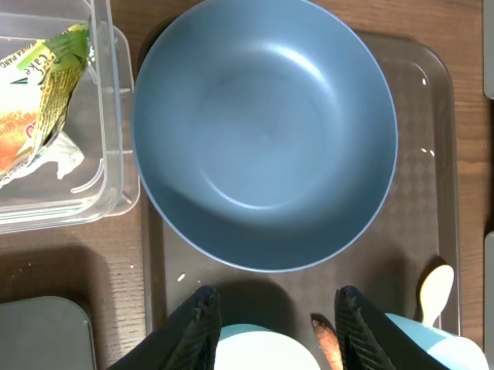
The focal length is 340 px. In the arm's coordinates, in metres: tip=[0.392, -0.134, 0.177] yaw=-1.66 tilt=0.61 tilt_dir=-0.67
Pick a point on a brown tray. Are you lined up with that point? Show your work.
Brown tray: pixel (411, 235)
Spot straight below the gripper: (200, 243)
Offset right in the image ≈ 0.217 m
Offset up in the image ≈ -0.006 m (measured in the arm's xy plane; from this camera angle, the point appears above the landing spot)
Image right, in the arm's axes = (cos(yaw), sin(yaw)) = (cos(-1.66), sin(-1.66)) = (-0.089, -0.996)
Image up, in the arm's axes = (-sin(yaw), cos(yaw)) = (0.996, -0.089)
Move = offset right × image right + offset up × image up = 0.217 × (-0.089, -0.996) + (-0.006) × (0.996, -0.089) = (-0.025, -0.216) m
Target = tip + move = (0.392, -0.134) + (-0.025, -0.216) = (0.367, -0.350) m
Length of the move = √((-0.025)² + (-0.216)²) = 0.217 m
Lined up (within 0.02 m)? 0.217 ≥ 0.02, so no
